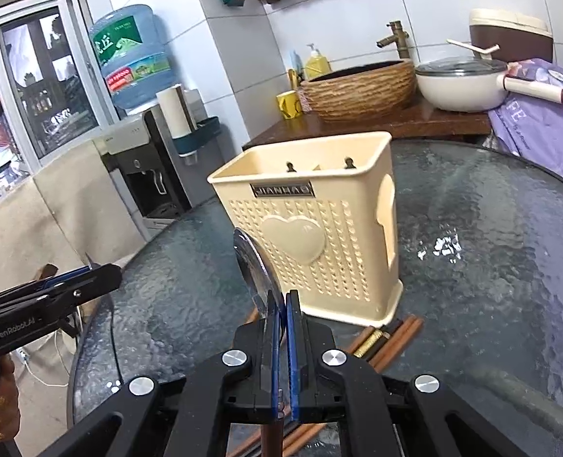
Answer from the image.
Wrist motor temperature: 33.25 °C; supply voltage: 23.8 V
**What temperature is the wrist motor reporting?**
33.25 °C

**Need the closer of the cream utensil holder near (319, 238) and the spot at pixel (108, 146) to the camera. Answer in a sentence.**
In the comparison between the cream utensil holder near (319, 238) and the spot at pixel (108, 146), the closer to the camera is the cream utensil holder near (319, 238).

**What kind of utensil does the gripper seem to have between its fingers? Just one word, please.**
Spoon

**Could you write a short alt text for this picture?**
A robot gripper reaches over a dark kitchen table with a cream perforated basket on it.

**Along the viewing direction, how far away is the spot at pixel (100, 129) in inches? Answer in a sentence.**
Measured from the camera, the spot at pixel (100, 129) is 42.0 inches away.

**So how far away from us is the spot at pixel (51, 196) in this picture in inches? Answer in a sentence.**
From where the picture was taken, the spot at pixel (51, 196) is about 34.3 inches away.

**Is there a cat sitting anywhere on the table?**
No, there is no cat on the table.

